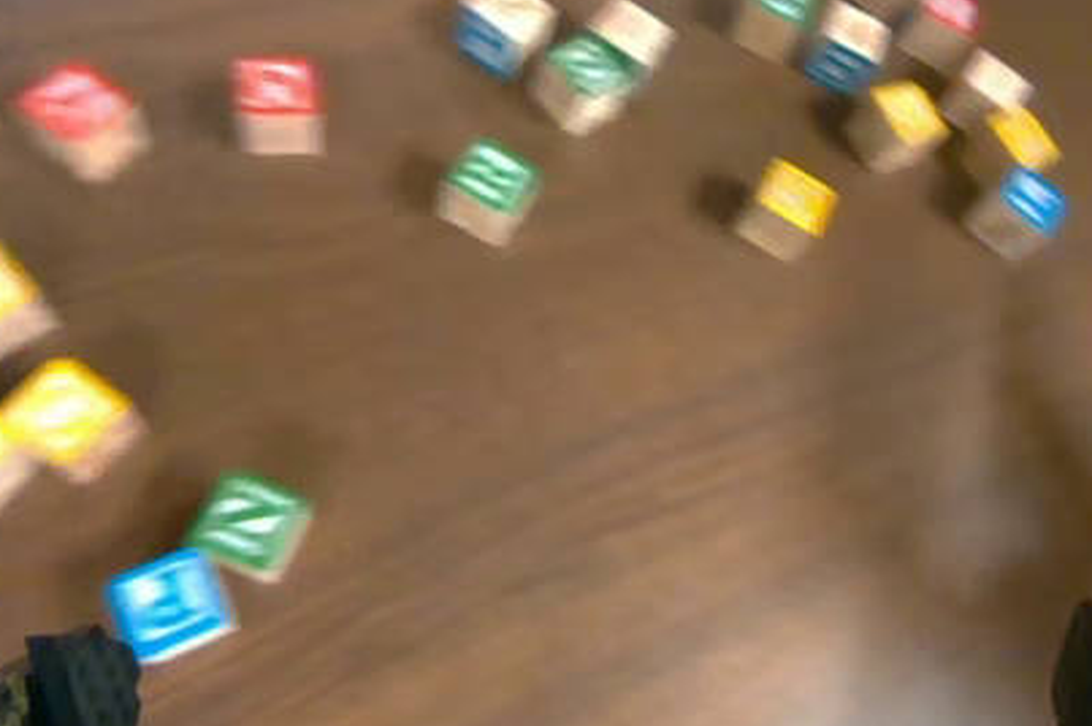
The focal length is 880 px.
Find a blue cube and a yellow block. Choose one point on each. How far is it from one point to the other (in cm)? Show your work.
Blue cube: at (172, 613), depth ≈ 30.1 cm
Yellow block: at (63, 407), depth ≈ 31.6 cm
Difference across the image ≈ 8.4 cm
Depth difference = 31.6 − 30.1 = 1.5 cm
Straight-line distance = √(difference across the image² + depth difference²) = √(8.4² + 1.5²) = 8.5 cm
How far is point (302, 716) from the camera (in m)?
0.326
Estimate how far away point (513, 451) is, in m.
0.382
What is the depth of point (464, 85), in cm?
44.6
